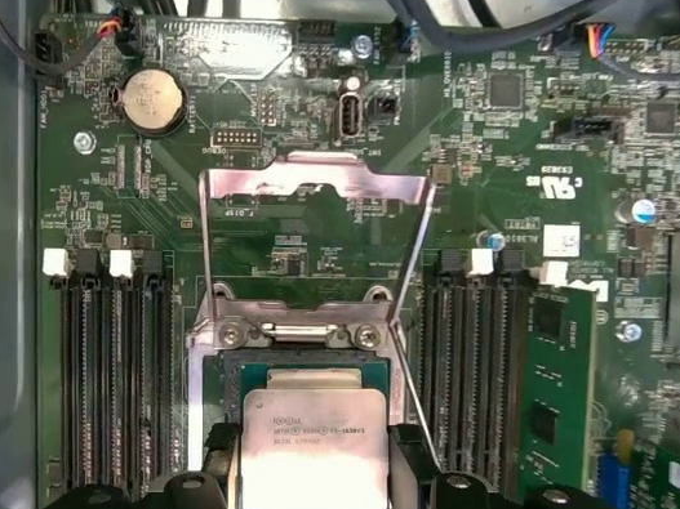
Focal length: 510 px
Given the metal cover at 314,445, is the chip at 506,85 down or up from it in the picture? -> up
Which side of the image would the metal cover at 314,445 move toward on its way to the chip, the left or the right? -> right
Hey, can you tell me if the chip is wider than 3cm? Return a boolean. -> false
